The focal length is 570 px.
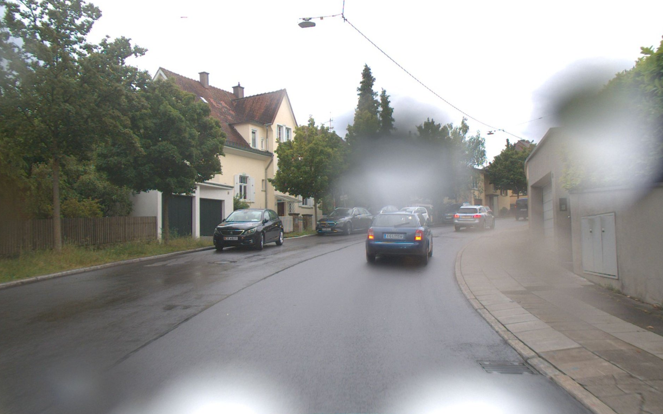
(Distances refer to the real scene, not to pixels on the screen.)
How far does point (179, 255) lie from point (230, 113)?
24100 mm

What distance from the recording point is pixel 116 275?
1345 centimetres

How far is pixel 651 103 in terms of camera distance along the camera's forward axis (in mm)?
6795

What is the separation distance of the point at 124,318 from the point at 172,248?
11915 mm

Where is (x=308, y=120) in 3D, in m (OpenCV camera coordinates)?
(-1.37, -5.01, 34.26)

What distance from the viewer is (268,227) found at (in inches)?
845

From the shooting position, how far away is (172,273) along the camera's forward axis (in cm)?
1374

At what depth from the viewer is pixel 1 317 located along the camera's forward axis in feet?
27.9

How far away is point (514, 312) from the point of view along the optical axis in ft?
27.2

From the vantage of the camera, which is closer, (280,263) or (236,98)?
(280,263)

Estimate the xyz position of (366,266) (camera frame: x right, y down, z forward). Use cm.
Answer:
(93, 151, 1515)

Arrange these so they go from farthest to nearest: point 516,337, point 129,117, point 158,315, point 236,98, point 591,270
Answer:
point 236,98 > point 129,117 > point 591,270 > point 158,315 > point 516,337

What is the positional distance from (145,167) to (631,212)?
53.2 ft

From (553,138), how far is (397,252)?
483cm

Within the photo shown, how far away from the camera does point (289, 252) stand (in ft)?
64.2

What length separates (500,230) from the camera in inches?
1274

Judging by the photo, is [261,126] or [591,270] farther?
[261,126]

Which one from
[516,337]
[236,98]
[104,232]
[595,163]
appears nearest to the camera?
[516,337]

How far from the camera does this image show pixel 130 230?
24.2 m

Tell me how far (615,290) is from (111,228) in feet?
62.9

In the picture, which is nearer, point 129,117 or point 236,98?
point 129,117

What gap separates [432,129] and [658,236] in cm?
4208

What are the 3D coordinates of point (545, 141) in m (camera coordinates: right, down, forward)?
(5.91, -1.71, 15.59)
